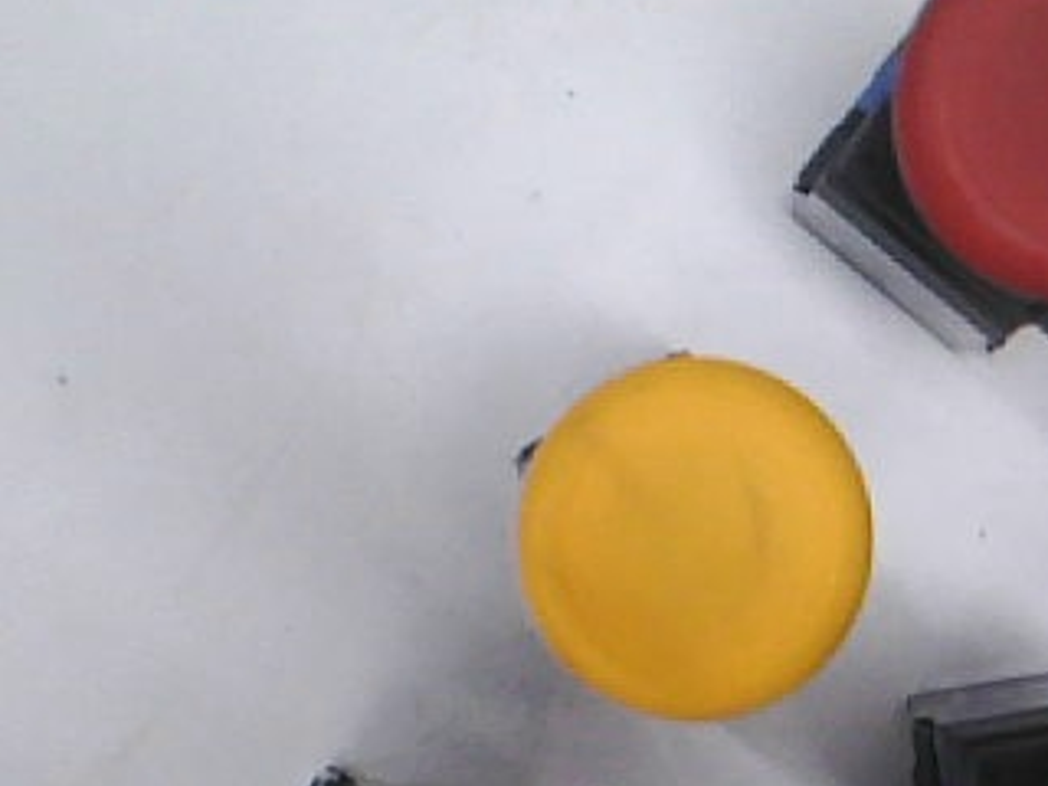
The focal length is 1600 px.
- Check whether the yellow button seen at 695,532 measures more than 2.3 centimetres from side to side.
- Yes
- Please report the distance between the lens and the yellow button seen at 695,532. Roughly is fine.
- 7 inches
